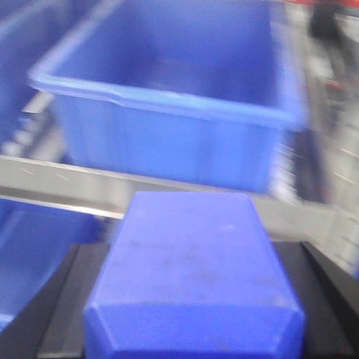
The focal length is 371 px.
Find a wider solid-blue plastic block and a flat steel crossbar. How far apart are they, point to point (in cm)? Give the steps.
Wider solid-blue plastic block: pixel (190, 263), depth ≈ 8.3 cm
Flat steel crossbar: pixel (25, 175), depth ≈ 58.8 cm
Difference across the image ≈ 25.9 cm
Depth difference = 58.8 − 8.3 = 50.5 cm
Straight-line distance = √(difference across the image² + depth difference²) = √(25.9² + 50.5²) = 56.8 cm
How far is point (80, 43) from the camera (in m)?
0.58
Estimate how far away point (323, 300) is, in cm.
8.6
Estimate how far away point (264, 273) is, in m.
0.08
